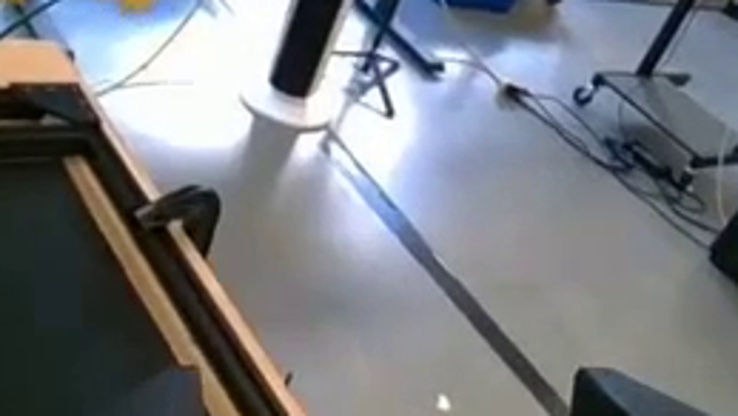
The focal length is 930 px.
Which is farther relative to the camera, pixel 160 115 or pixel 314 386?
pixel 160 115

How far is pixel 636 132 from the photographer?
3.575 metres

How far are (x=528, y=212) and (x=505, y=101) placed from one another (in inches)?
29.05

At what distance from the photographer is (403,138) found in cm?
292.8

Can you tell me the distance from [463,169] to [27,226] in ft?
7.585

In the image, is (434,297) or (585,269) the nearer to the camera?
(434,297)

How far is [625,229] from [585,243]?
24.5cm

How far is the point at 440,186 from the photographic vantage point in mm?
2777

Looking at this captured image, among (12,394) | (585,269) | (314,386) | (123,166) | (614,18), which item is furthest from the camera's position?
(614,18)

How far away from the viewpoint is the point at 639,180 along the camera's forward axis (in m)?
3.302

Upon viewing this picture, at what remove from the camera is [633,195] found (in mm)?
3198

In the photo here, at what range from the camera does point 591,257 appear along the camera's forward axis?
2.755 metres

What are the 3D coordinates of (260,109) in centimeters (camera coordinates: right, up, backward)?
(-32.1, 28.7, -272.3)

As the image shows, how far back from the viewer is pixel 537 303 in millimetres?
2454

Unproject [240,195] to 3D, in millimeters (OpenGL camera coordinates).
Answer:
(-331, 32, -2373)

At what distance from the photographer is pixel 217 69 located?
2.857m

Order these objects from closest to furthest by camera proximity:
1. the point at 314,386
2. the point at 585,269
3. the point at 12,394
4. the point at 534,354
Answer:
the point at 12,394
the point at 314,386
the point at 534,354
the point at 585,269

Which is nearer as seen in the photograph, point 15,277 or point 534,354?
point 15,277

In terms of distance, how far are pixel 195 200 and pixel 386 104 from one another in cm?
240.2

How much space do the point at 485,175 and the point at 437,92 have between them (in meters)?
0.486

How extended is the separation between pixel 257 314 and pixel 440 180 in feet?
3.093

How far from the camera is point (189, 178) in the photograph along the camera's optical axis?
7.691 feet

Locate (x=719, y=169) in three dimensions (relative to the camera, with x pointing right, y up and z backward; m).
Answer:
(1.289, 0.140, -3.482)
